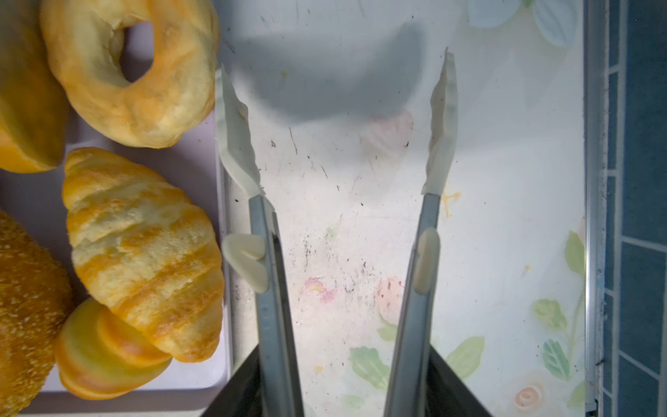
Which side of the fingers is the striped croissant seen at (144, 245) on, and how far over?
10.4 centimetres left
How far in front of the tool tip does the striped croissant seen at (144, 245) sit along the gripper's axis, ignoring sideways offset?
4.7 centimetres
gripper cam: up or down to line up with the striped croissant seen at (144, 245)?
up
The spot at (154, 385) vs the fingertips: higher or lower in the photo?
lower
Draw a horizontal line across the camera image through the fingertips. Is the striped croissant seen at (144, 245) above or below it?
above
